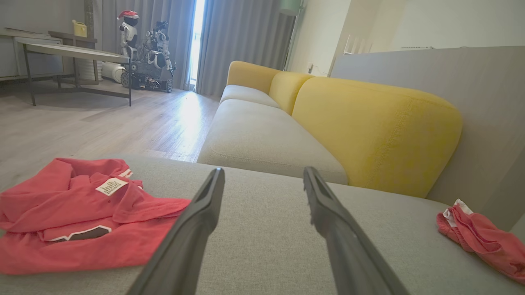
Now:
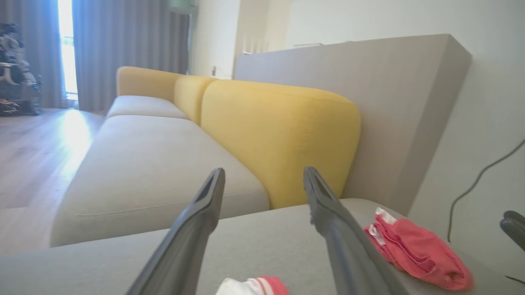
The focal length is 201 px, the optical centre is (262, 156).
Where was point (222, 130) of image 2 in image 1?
[312, 121]
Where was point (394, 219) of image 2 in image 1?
[471, 212]
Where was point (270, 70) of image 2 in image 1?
[369, 70]
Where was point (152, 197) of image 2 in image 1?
[262, 155]
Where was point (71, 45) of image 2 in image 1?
[198, 40]
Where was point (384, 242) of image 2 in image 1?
[456, 225]
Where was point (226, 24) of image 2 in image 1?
[331, 25]
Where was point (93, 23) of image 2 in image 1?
[217, 23]
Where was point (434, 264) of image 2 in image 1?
[502, 249]
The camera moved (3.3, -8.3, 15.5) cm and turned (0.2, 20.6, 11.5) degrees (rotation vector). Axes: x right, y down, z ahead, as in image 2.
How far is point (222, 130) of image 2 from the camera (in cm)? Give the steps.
In image 1: (312, 121)
Lens distortion: small
Without the rotation = (312, 121) rotated by (-0.2, -20.6, -11.5) degrees = (231, 120)
Disparity in y = 120 - 130 = -10 px
Pixels from centre = 120 - 156 = -36 px
Depth = (focal length * move down - pixels from centre * move ahead) / disparity = (201 * (-8.3) - (-36) * 15.5) / (-10) = (-1668.3 - (-558)) / (-10) = -1110.3 / (-10) = 111.0 cm
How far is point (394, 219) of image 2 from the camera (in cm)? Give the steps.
In image 1: (471, 212)
Lens distortion: too large to triangulate
Depth ≈ 40.2 cm
